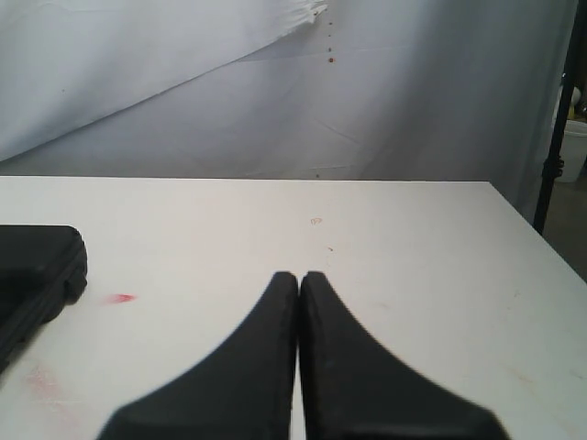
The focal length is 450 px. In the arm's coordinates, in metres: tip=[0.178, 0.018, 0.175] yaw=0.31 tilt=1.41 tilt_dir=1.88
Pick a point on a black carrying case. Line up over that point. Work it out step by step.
Black carrying case: at (43, 258)
Going straight down, the gripper lands: below the image
Gap right in the image ≈ -0.217 m
Gap up in the image ≈ 0.242 m
Image right, in the arm's axes = (cos(yaw), sin(yaw)) = (cos(0.31), sin(0.31)) = (0.952, 0.305)
Image up, in the arm's axes = (-sin(yaw), cos(yaw)) = (-0.305, 0.952)
Move = gap right × image right + gap up × image up = -0.217 × (0.952, 0.305) + 0.242 × (-0.305, 0.952) = (-0.280, 0.164) m
Goal = tip + move = (0.178, 0.018) + (-0.280, 0.164) = (-0.102, 0.182) m
Length of the move = √((-0.280)² + 0.164²) = 0.324 m
Lined up before the move (within 0.02 m)? 0.324 ≥ 0.02, so no
